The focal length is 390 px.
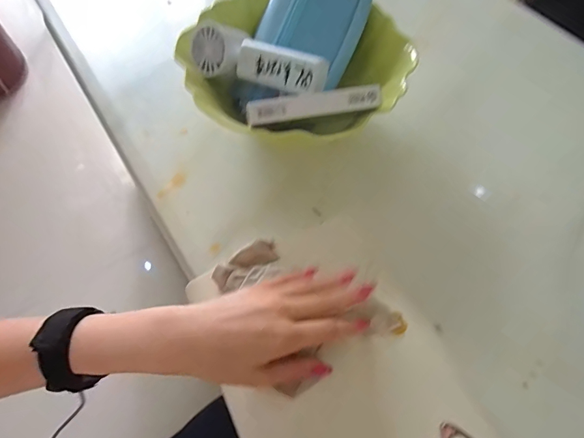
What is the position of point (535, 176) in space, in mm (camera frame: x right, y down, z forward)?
(301, -53, 477)

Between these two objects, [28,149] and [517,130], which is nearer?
[517,130]

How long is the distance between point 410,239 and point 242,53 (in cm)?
29.3

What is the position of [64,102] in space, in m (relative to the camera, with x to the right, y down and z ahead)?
(-0.770, -0.396, 1.311)

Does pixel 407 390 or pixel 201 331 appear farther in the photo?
pixel 407 390

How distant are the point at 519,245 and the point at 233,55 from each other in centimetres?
38.2

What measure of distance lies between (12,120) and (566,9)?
194.9 centimetres

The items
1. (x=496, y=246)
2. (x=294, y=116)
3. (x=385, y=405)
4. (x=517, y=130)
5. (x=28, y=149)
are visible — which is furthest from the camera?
(x=28, y=149)

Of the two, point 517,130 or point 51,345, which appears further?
point 517,130

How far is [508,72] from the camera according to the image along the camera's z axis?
56.8 cm

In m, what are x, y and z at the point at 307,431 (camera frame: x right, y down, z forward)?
(0.013, 0.169, 0.308)

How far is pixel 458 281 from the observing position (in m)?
0.448

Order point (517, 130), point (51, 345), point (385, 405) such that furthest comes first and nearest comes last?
1. point (517, 130)
2. point (385, 405)
3. point (51, 345)

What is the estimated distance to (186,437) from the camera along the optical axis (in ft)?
1.763

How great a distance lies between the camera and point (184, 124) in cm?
51.3

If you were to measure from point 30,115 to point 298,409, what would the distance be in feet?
4.678

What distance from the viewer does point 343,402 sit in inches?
12.39

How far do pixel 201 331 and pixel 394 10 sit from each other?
30.51 inches

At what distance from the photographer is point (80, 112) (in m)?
1.361

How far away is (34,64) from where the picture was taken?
123.3cm

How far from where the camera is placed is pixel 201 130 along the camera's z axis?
51.8 cm

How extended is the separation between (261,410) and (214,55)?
355 mm

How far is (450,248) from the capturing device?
1.533 feet
